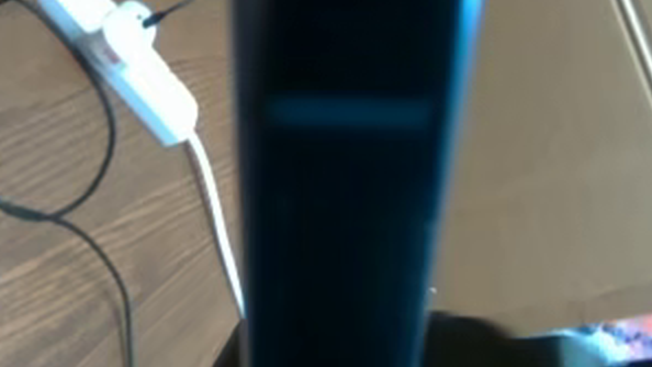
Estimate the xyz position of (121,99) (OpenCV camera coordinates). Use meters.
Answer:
(-0.203, -0.083, 0.693)

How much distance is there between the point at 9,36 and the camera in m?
0.590

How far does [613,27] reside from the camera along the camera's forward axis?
3.087 ft

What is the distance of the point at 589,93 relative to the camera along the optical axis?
97.8 cm

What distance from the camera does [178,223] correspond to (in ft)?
2.368

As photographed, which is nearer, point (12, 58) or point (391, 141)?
point (391, 141)

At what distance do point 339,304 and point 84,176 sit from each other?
0.610 metres

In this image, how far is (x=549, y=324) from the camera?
1.102 m

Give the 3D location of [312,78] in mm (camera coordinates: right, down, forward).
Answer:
(-1, -7, 46)

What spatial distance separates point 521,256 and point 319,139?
108.0 cm

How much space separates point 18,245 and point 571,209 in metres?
0.761

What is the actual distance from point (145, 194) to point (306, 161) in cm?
66.5

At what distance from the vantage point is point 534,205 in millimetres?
1053

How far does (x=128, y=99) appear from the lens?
0.694 metres

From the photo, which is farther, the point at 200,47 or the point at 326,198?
the point at 200,47

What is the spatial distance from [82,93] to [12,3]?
102 millimetres

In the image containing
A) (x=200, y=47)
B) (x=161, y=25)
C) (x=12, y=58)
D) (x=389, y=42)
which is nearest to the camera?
(x=389, y=42)

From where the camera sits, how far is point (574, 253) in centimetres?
105.7

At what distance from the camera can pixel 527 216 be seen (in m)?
1.061

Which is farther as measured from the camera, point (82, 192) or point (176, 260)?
point (176, 260)

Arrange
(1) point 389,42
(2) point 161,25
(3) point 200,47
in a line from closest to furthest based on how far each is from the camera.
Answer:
1. (1) point 389,42
2. (2) point 161,25
3. (3) point 200,47

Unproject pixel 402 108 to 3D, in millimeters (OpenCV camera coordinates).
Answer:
(5, -5, 47)

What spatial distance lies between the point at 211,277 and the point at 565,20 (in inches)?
22.85
